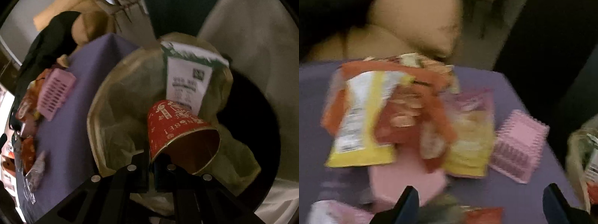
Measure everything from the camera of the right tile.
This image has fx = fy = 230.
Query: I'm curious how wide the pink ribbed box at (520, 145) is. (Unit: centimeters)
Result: Roughly 5 centimeters
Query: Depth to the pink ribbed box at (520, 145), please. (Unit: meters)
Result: Roughly 0.24 meters
